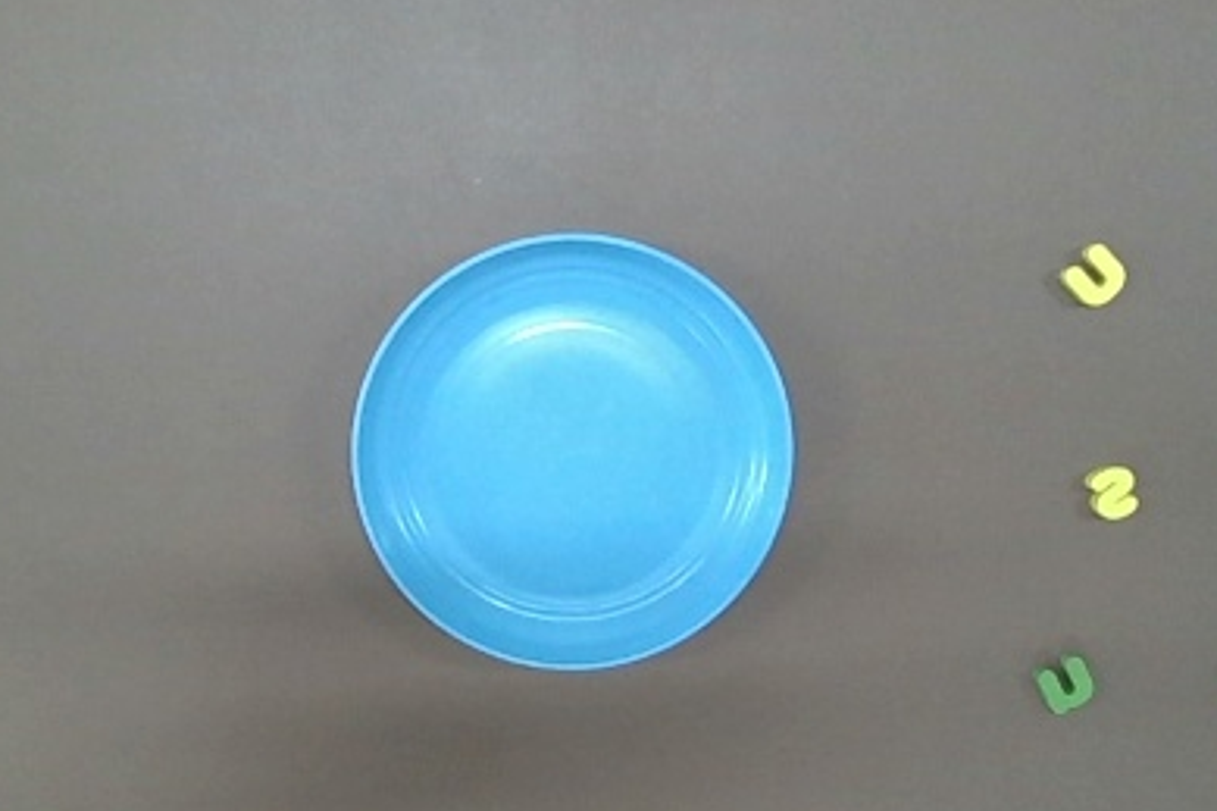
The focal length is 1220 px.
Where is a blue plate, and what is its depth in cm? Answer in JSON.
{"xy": [577, 436], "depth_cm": 56.3}
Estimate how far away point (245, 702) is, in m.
0.59
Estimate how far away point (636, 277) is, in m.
0.54
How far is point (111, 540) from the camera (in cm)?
57.4
